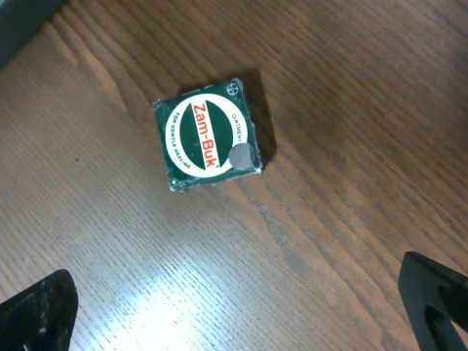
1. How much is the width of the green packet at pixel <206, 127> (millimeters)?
Around 63 millimeters across.
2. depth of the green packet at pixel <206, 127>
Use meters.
The depth is 0.211 meters.
